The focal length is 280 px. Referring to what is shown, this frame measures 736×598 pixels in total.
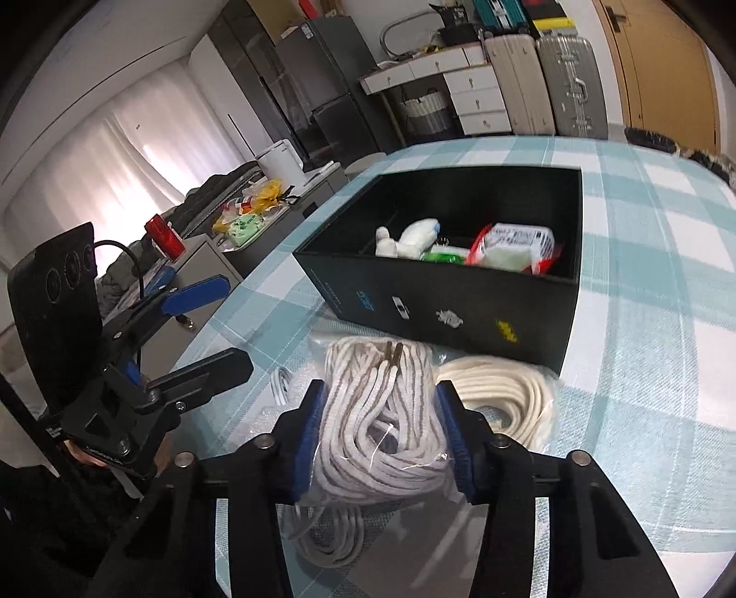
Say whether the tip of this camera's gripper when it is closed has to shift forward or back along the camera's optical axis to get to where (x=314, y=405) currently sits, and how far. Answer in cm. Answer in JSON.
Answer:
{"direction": "back", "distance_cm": 3.1}

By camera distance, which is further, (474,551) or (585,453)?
(474,551)

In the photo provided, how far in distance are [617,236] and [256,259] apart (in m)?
0.938

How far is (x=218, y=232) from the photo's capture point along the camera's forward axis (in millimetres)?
1027

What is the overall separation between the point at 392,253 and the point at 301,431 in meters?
0.145

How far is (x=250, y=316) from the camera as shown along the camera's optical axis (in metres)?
0.306

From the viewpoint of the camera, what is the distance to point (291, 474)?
0.067 metres

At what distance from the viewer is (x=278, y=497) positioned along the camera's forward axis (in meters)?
0.062

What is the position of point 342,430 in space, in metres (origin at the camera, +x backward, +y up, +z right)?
(-0.100, -0.042, -0.015)

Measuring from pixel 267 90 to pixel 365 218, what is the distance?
9.628ft

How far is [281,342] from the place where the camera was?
25.0cm

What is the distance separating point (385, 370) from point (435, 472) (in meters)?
0.053

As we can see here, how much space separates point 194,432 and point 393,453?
0.232 metres

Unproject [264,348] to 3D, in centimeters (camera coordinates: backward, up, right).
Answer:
(-25.5, -2.9, -11.3)

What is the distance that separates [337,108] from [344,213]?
230.6 centimetres

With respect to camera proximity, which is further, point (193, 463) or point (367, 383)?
point (367, 383)

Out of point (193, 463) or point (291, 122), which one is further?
point (291, 122)

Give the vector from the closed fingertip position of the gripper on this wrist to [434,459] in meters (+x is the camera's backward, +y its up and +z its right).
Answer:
(0.041, -0.012, 0.017)

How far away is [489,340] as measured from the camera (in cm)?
14.2

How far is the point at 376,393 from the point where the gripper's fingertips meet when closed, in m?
0.015

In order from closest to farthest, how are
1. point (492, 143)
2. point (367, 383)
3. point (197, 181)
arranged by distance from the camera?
1. point (367, 383)
2. point (492, 143)
3. point (197, 181)

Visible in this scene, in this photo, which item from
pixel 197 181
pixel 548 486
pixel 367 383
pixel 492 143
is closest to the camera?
pixel 548 486

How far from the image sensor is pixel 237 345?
0.278m

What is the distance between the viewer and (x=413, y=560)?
0.101 m

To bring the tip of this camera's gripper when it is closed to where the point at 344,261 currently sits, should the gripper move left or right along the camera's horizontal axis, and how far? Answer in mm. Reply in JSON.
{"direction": "left", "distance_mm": 22}

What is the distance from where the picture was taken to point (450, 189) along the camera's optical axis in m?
0.209

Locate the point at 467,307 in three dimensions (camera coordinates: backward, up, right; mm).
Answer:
(-132, 6, 41)
